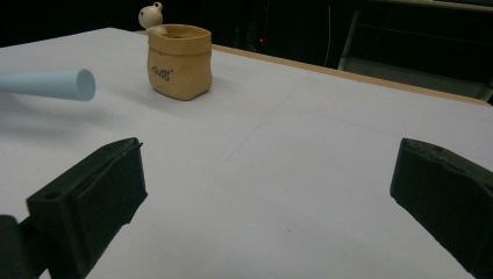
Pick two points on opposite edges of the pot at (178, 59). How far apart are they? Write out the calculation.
True size ~ 7.7 cm
Edges: (148, 55), (210, 45)
Size in pixels = sqrt((210 - 148)**2 + (55 - 45)**2) = 63 px
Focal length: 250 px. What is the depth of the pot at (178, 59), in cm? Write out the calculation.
Depth = focal length * true size / size in pixels = 250 * 7.7 / 63 = 30.6 cm
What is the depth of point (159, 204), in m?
0.184
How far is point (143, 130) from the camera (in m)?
0.260
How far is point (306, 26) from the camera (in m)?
1.610
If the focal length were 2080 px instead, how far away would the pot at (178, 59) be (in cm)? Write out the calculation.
Depth = focal length * true size / size in pixels = 2080 * 7.7 / 63 = 254.2 cm
